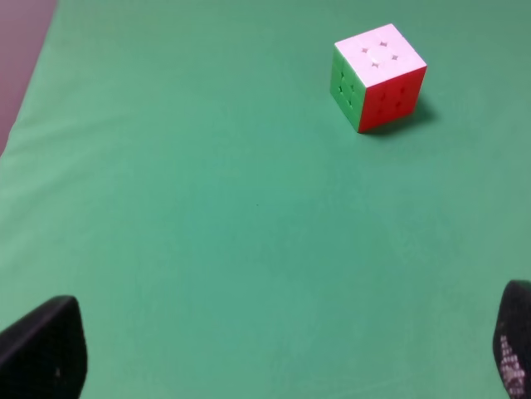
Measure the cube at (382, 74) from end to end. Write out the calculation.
Physical span ≈ 8.0 cm
Edges: (332, 94), (421, 59)
Apparent span = √((421 - 332)² + (94 - 59)²) = 96 px
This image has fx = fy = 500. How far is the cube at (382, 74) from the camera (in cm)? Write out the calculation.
Depth = focal length · physical span / apparent span = 500 · 8.0 / 96 = 41.7 cm
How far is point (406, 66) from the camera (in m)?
0.398
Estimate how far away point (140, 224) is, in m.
0.394
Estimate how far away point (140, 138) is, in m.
0.438
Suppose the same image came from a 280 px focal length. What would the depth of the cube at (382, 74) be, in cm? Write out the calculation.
Depth = focal length · physical span / apparent span = 280 · 8.0 / 96 = 23.3 cm
